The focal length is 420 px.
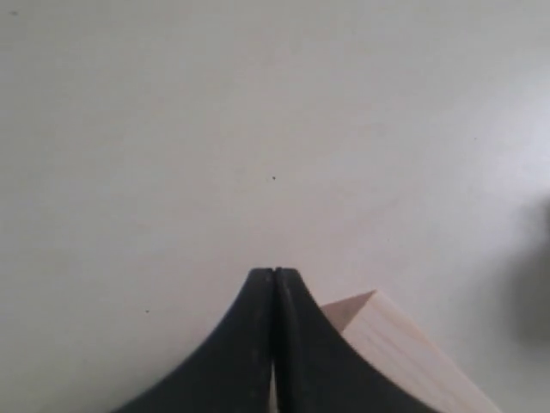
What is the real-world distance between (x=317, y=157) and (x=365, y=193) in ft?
0.110

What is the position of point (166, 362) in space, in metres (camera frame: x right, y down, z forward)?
(-0.046, 0.075, 0.183)

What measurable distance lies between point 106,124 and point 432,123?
7.60 inches

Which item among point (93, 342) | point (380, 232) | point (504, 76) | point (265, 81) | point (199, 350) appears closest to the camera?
point (199, 350)

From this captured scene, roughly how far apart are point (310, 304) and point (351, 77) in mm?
202

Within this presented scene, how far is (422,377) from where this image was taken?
12.7 cm

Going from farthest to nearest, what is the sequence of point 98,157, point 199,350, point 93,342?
point 98,157, point 93,342, point 199,350

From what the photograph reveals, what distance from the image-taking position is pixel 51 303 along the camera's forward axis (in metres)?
0.181

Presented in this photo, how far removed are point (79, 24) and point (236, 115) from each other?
100mm

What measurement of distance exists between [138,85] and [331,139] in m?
0.111

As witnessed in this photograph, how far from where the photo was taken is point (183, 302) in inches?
7.61

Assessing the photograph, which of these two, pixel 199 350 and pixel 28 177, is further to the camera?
pixel 28 177

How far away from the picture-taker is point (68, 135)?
8.30 inches

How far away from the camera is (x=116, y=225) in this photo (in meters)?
0.199

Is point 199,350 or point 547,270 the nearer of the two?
point 199,350

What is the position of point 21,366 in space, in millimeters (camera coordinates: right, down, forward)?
(-100, 71, 170)

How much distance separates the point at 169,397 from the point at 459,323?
0.657 ft

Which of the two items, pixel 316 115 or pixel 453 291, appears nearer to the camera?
pixel 453 291

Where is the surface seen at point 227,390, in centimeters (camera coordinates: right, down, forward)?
(-0.7, 3.0, 6.3)

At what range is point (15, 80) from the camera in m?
0.216

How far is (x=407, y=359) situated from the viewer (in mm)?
128

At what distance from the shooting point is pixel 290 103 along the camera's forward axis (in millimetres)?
249

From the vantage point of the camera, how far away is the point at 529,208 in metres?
0.261
